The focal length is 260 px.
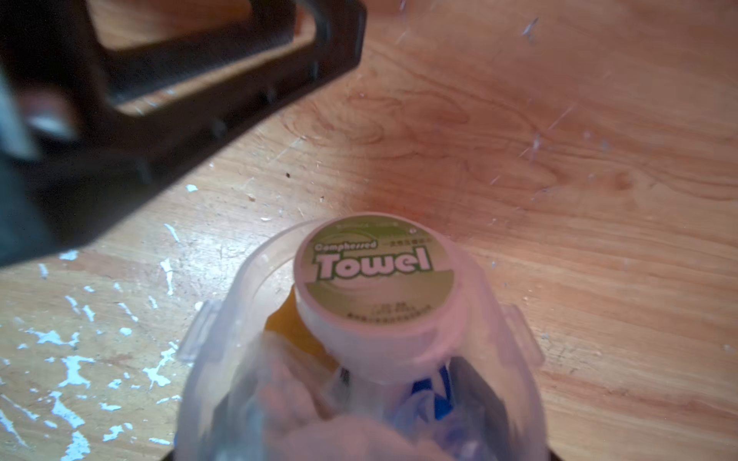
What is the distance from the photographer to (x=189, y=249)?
137mm

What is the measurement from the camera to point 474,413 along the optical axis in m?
0.070

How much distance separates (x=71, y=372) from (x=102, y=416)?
38 millimetres

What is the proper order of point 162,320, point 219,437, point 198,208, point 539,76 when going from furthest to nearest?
point 162,320 > point 198,208 > point 539,76 > point 219,437

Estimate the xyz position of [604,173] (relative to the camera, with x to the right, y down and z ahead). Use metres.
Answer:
(0.113, -0.022, 0.120)

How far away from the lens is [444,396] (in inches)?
2.79

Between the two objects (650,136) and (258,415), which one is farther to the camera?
(650,136)

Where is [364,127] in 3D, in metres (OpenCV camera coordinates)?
(0.002, -0.041, 0.116)

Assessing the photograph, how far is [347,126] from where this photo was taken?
116mm

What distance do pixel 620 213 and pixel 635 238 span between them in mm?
17

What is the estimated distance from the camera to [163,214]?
13.1 cm

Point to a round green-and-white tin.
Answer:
(378, 271)

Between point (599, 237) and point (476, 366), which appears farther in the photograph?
point (599, 237)

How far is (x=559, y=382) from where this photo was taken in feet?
0.522

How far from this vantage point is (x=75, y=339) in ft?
0.516

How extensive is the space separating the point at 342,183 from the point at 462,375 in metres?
0.086

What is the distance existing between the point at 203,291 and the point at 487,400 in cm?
14.4

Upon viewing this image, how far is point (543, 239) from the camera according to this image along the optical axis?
131mm
